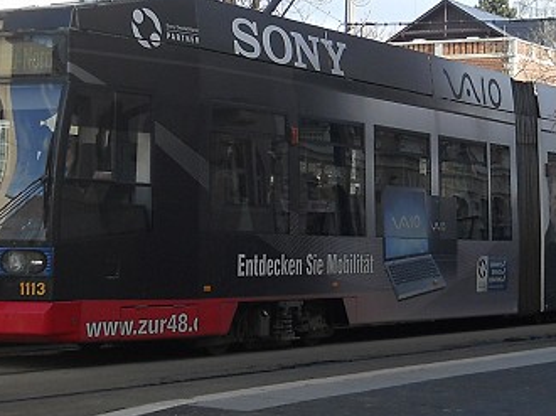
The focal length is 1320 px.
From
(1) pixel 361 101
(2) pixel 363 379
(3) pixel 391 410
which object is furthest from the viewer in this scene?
(1) pixel 361 101

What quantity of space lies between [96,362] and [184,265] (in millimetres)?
1387

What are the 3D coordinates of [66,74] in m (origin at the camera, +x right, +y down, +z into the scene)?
(-1.95, -1.24, 12.31)

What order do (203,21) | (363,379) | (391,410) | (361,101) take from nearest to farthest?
(391,410), (363,379), (203,21), (361,101)

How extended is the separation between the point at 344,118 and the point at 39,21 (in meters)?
4.43

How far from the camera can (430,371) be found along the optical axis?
12044 mm

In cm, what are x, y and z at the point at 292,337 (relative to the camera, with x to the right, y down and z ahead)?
(17, 146, 1498)

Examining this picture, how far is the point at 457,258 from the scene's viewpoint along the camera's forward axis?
58.7 feet

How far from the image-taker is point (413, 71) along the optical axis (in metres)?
17.3

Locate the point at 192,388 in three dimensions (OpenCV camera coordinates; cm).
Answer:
(-69, 148, 1101)

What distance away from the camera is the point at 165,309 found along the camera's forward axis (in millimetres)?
13016

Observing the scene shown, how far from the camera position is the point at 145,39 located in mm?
13010

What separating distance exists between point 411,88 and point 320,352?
4242 millimetres

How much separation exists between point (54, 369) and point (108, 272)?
3.69 ft

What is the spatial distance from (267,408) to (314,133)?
6174mm

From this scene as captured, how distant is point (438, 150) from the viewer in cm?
1761

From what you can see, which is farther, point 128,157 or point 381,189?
point 381,189

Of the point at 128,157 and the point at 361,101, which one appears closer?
the point at 128,157

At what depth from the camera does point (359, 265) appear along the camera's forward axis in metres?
15.8

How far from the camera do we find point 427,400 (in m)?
10.1

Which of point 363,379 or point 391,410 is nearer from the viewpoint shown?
point 391,410

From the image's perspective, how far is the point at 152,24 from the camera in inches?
516

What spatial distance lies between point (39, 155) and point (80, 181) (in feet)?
1.42
